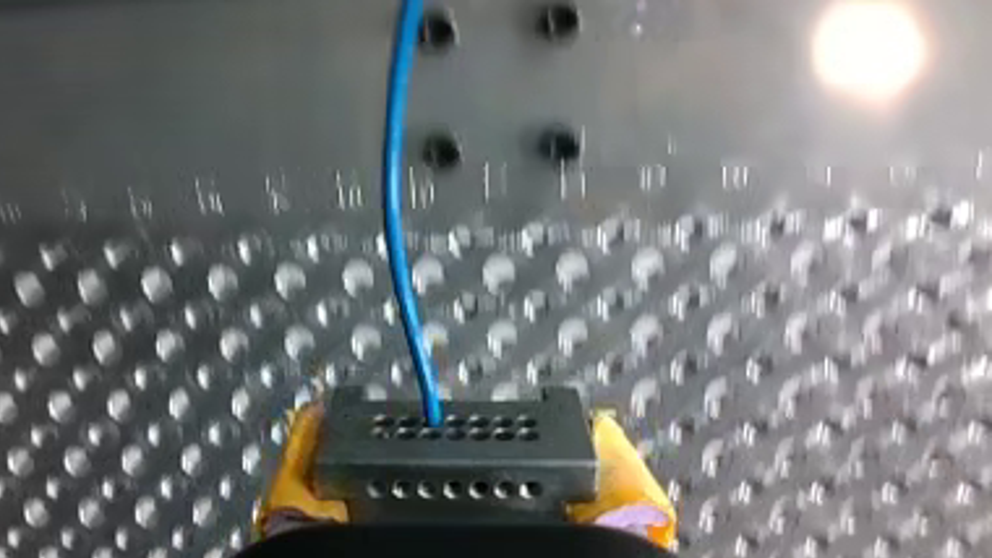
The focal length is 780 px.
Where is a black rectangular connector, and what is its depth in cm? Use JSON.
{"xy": [502, 465], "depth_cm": 11.1}
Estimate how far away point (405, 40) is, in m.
0.194
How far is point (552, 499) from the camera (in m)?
0.113
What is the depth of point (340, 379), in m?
0.234
